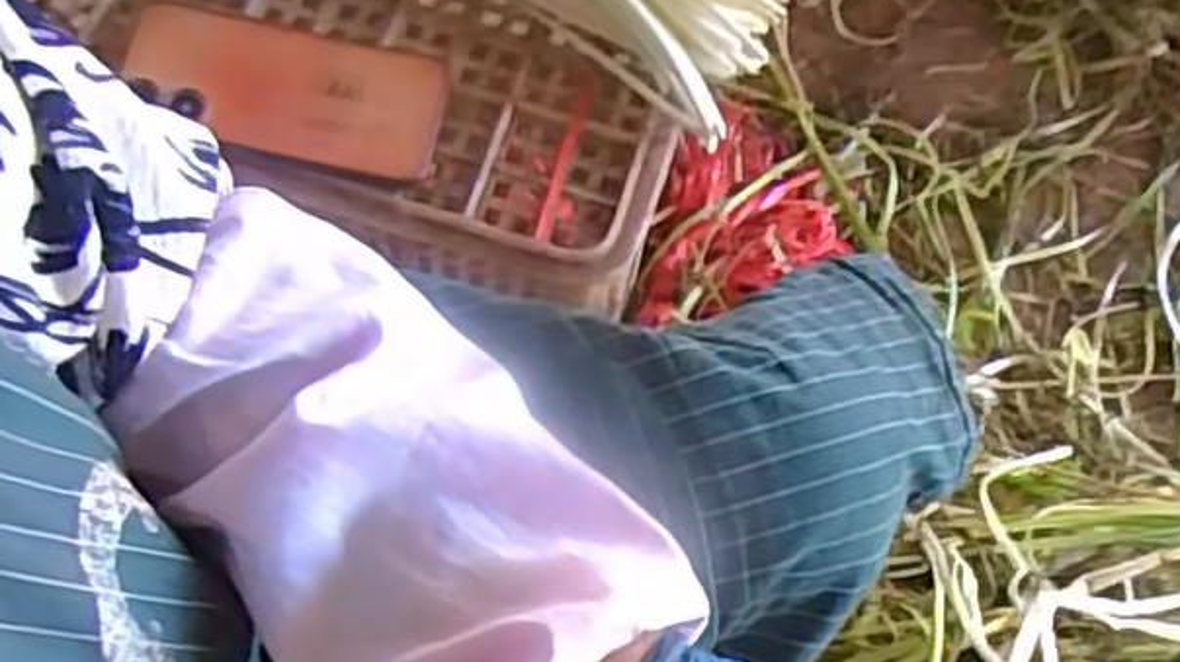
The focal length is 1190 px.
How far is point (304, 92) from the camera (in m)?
0.60
